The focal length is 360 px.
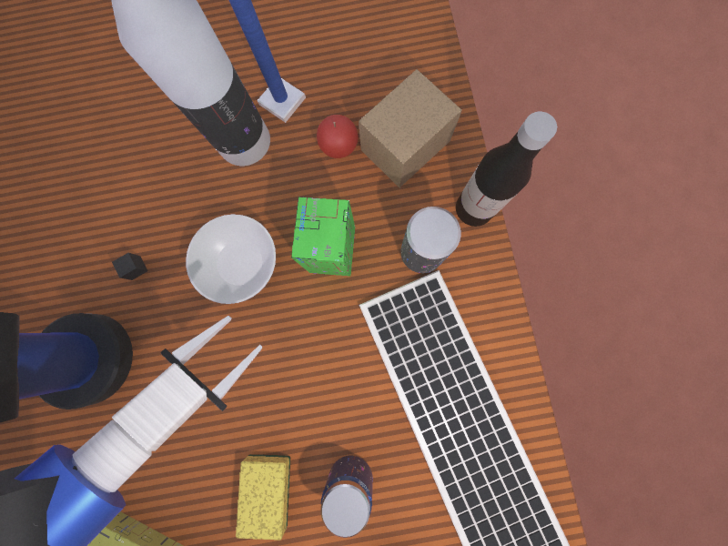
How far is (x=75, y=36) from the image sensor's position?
0.639m

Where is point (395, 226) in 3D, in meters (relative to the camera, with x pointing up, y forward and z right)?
(0.073, 0.565, 0.049)

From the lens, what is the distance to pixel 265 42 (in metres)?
0.474

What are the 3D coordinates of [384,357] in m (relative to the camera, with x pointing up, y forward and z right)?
(-0.122, 0.522, 0.030)

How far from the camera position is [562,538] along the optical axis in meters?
0.478

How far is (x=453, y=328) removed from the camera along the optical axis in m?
0.522

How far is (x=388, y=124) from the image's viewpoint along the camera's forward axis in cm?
49.9

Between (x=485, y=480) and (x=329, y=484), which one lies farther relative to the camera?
(x=485, y=480)

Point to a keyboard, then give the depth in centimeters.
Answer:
[460,419], 50.5 centimeters

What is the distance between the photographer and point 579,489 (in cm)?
120.9

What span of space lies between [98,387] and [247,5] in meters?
0.536

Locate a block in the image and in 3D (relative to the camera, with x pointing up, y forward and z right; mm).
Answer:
(129, 267), at (9, 542, -352)

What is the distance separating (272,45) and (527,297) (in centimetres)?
112.6

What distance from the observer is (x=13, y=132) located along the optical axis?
24.23 inches

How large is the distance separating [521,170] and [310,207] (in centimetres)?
24.5

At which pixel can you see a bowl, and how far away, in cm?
[230, 258], 56.3 cm

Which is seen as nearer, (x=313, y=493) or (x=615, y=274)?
(x=313, y=493)

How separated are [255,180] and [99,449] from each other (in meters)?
0.414

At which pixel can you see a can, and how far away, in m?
[429,238], 0.436 m

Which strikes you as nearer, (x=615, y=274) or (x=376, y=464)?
(x=376, y=464)

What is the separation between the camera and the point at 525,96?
143.0cm
